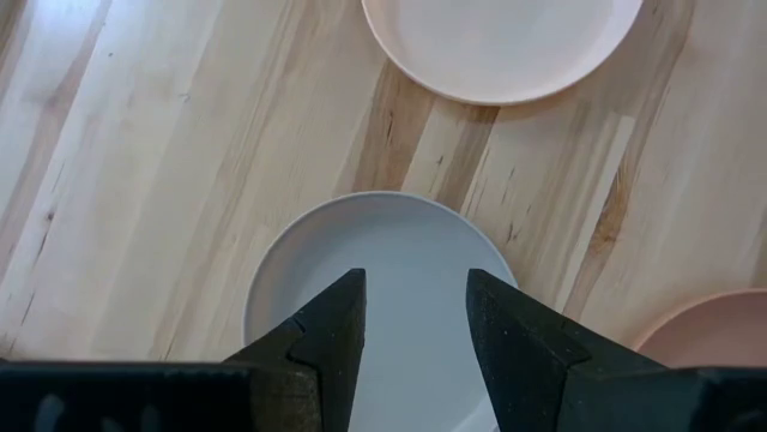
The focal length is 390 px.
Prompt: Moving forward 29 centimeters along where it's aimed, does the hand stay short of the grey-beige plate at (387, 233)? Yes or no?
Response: no

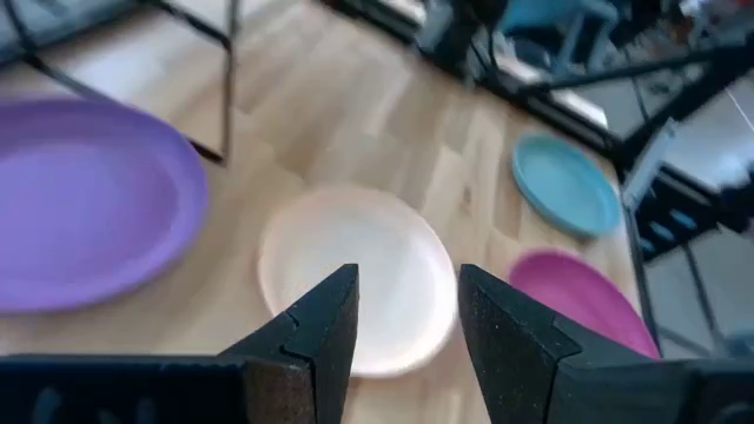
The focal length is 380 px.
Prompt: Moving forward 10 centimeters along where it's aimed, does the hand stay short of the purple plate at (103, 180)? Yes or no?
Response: yes

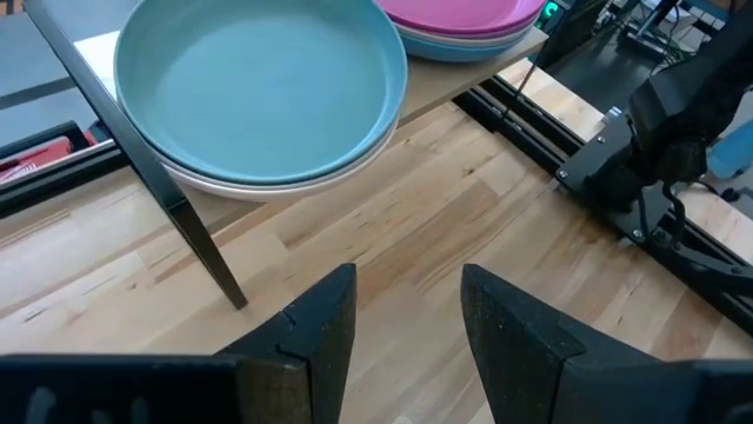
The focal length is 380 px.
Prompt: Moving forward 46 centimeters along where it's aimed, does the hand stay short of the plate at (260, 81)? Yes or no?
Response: no

